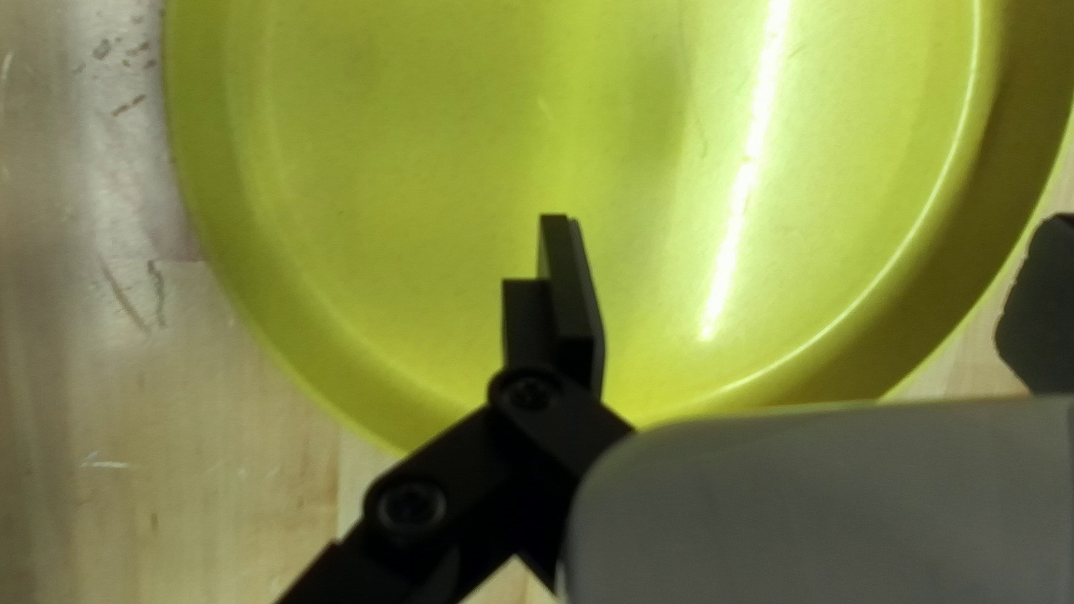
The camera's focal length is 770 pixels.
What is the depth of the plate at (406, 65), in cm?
21.8
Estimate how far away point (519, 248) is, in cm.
24.4
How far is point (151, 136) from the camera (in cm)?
22.8
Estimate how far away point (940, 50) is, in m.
0.232
